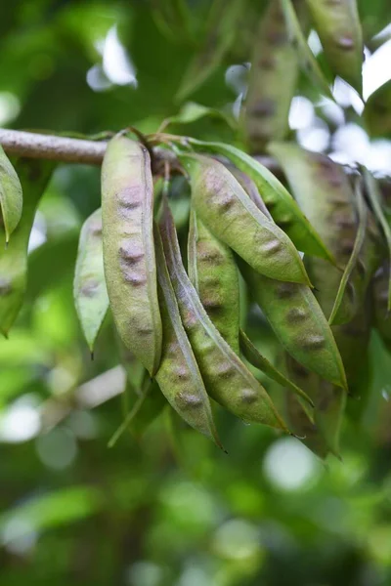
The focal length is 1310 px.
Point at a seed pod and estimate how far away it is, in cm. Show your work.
Position in the image: (131, 248)
Opposite edges: (119, 135), (151, 373)
Span in the image = sqrt((151 - 119)^2 + (373 - 135)^2) = 240 px
Physical span: about 7.7 cm
Depth = focal length * physical span / span in the image = 1310 * 7.7 / 240 = 42.0 cm
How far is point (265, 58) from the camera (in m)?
0.59
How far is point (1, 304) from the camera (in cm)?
48.8
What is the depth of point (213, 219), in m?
0.45
